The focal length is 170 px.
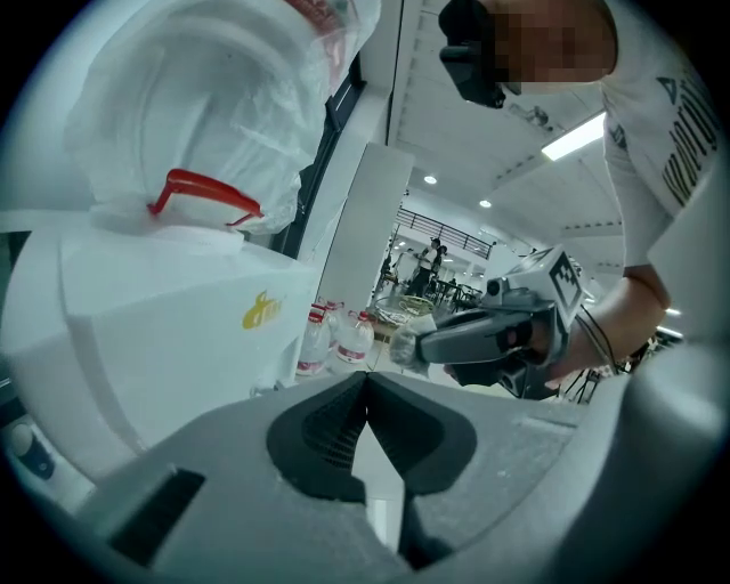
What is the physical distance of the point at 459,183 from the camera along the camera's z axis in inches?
107.69

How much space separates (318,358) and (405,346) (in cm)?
93.7

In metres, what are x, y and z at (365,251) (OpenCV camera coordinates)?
(0.005, -0.298, 1.336)

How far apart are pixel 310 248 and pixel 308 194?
1.393 feet

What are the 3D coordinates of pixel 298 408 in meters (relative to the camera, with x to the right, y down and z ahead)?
(-0.027, 0.049, 0.060)

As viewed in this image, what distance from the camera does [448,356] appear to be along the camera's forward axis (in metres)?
0.136

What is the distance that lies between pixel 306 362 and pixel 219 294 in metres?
0.959

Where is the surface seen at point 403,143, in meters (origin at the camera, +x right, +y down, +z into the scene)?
(0.617, -2.364, 2.260)

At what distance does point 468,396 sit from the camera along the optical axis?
2.42 inches

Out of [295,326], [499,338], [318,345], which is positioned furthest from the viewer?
[318,345]

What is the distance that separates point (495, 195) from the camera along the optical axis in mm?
2455

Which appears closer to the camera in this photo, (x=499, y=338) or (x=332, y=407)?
(x=332, y=407)

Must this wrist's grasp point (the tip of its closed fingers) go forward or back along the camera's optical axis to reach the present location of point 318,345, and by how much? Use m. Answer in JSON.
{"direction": "forward", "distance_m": 0.822}

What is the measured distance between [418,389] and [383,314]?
59.13 inches

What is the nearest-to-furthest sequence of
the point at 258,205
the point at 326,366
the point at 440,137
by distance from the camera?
the point at 258,205 < the point at 326,366 < the point at 440,137

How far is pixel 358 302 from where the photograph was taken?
139.0 centimetres

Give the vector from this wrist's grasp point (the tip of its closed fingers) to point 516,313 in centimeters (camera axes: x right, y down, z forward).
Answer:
(13.8, -3.0, 2.5)

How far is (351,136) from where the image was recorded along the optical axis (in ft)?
3.875

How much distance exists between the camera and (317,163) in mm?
1190

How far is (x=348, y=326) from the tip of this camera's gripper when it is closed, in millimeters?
1181

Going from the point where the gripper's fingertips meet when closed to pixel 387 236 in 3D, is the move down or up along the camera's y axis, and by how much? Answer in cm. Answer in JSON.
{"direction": "up", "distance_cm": 46.8}

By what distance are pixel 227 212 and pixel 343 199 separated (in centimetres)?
130.8

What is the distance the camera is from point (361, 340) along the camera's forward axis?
48.53 inches

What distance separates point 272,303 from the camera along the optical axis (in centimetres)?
14.6

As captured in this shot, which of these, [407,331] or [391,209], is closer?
[407,331]

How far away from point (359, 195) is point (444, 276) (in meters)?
4.840

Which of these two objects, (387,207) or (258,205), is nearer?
(258,205)
